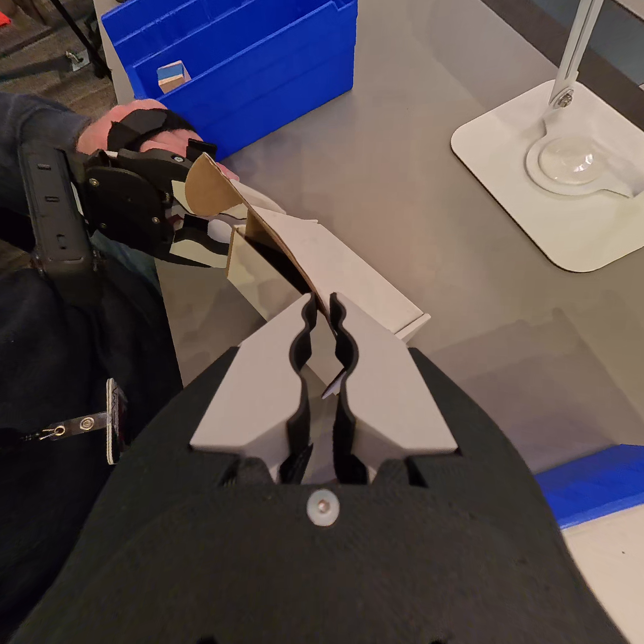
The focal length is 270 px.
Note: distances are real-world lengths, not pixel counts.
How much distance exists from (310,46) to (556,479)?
494mm

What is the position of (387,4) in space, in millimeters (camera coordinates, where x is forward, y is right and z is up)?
(427, 104, 503)

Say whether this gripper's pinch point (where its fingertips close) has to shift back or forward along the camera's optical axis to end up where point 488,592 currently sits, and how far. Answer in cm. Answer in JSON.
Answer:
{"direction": "back", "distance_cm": 11.2}

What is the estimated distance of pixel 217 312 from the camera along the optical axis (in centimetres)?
32.6

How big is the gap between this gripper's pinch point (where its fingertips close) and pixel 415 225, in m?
0.218

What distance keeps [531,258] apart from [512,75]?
0.262m

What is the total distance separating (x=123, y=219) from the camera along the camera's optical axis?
21.9cm

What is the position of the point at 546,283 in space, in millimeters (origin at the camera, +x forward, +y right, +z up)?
(272, 227, 39)

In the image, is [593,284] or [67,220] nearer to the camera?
[67,220]

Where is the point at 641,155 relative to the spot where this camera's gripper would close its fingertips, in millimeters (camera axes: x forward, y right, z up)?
(134, 338, 162)

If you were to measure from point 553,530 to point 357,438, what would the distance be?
1.58 inches

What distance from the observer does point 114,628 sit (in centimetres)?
3.7

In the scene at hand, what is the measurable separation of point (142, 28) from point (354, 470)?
63.4 cm

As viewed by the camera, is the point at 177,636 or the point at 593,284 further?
the point at 593,284

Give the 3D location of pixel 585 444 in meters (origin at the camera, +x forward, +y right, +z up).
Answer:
(0.230, 0.225, -0.105)

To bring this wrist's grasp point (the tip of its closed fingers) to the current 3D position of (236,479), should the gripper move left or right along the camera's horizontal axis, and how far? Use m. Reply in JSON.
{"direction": "left", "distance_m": 0.020}

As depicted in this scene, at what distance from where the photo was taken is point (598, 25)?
348 mm

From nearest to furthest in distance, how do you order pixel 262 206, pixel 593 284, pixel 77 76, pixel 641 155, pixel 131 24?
pixel 262 206 → pixel 593 284 → pixel 641 155 → pixel 131 24 → pixel 77 76

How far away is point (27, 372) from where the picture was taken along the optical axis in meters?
0.228

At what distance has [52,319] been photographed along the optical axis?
0.870 feet

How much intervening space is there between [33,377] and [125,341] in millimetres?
86

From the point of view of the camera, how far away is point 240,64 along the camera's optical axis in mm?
299

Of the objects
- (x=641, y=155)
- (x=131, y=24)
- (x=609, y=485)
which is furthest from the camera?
(x=131, y=24)

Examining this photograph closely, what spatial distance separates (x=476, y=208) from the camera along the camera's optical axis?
308mm

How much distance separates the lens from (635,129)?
0.973ft

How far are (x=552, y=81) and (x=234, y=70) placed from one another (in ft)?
1.259

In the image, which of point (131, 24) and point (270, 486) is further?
point (131, 24)
